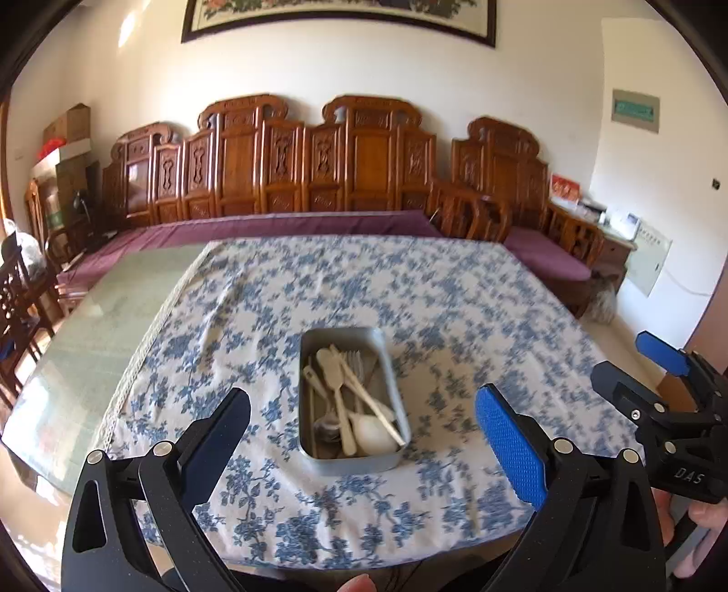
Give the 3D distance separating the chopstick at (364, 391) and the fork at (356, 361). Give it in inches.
About 2.4in.
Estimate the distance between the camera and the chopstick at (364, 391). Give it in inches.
The depth is 14.5in.
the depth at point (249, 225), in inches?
Maybe 47.2in.
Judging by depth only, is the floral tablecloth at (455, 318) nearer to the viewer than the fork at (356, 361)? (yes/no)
no
